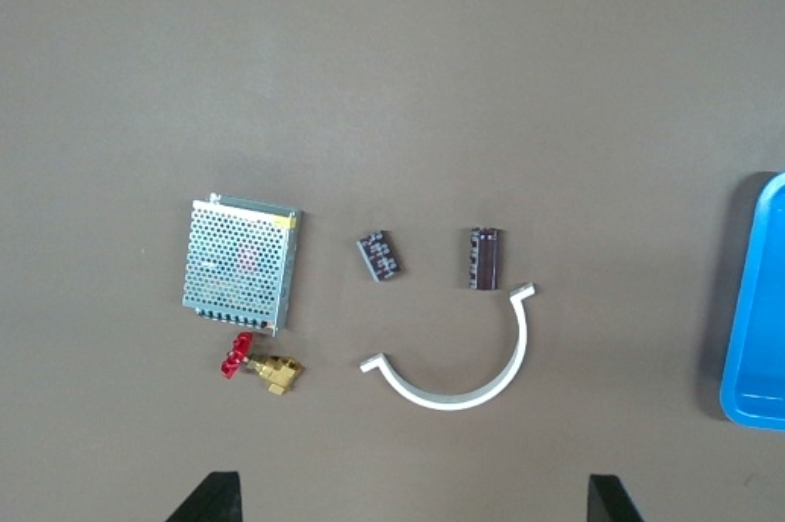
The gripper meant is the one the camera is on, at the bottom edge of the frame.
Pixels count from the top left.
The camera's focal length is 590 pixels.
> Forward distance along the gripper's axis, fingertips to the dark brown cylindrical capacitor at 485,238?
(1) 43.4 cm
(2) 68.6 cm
1
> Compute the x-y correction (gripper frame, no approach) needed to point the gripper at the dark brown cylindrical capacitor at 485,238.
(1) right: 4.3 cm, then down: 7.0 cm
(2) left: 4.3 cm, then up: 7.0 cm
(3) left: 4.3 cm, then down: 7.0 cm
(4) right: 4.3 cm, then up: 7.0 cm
4
